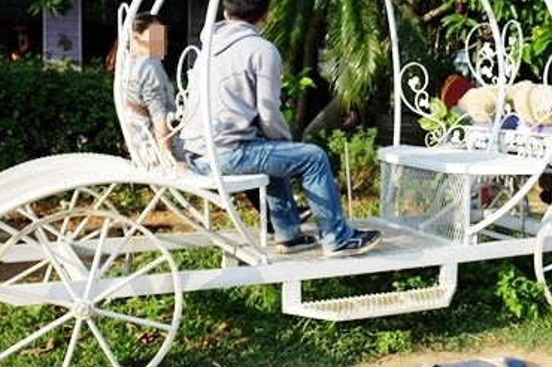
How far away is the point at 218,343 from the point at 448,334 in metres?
1.39

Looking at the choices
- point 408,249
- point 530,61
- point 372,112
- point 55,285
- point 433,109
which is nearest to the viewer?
point 55,285

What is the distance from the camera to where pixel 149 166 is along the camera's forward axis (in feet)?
16.0

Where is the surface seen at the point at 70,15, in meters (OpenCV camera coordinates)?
(-2.73, -2.24, 11.95)

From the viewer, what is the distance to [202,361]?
487 centimetres

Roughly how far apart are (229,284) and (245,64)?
115cm

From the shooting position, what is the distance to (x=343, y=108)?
10385 mm

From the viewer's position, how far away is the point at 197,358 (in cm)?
490

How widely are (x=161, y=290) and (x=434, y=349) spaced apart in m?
1.67

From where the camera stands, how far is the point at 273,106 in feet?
15.6

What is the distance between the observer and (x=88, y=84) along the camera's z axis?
8746mm

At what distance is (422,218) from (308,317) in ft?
4.44

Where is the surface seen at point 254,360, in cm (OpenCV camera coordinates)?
(-11, 96, 490)

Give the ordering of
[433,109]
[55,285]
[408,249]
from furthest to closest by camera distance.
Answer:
1. [433,109]
2. [408,249]
3. [55,285]

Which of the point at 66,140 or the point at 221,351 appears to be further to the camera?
the point at 66,140

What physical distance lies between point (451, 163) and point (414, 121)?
18.5 ft

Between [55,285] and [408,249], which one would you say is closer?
[55,285]

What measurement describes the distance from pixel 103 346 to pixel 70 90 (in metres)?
4.70

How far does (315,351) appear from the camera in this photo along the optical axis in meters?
5.02

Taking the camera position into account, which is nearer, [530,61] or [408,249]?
[408,249]

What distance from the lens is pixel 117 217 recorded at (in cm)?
449

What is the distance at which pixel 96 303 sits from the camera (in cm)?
443

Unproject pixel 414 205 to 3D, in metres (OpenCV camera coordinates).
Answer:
(0.93, 0.15, 5.96)
